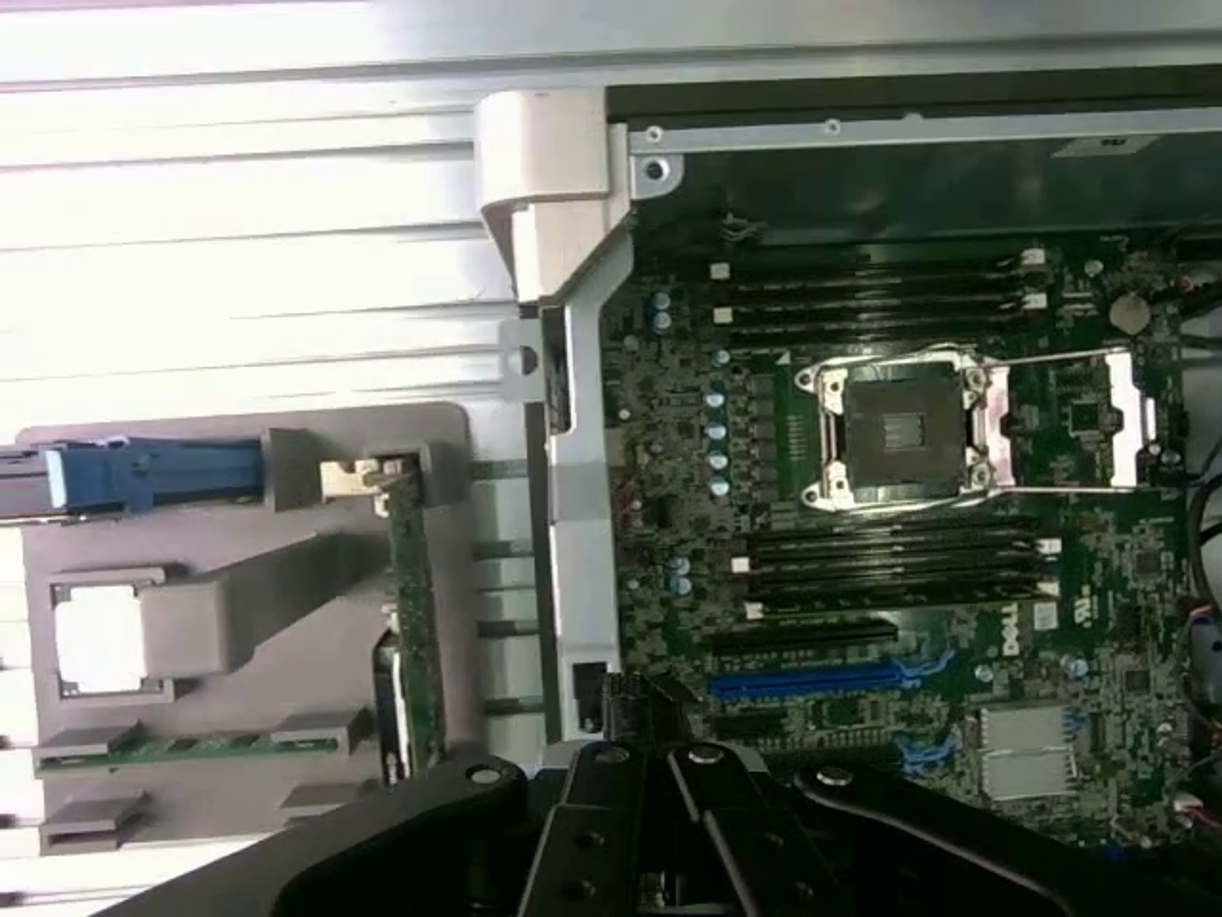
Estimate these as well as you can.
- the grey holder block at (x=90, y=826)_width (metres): 0.025
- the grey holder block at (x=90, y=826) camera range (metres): 0.341
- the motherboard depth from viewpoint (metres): 0.360
